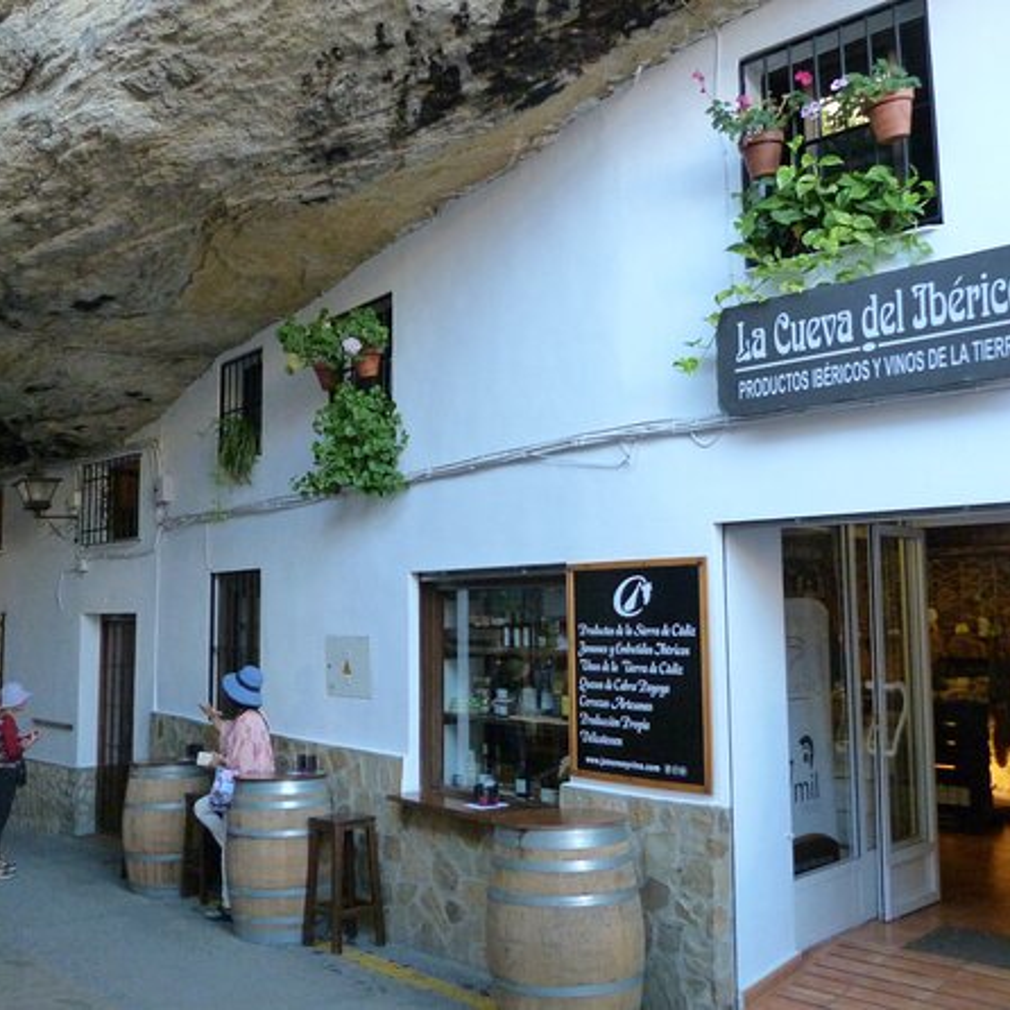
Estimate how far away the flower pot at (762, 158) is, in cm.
512.5
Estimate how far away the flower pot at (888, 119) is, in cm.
474.6
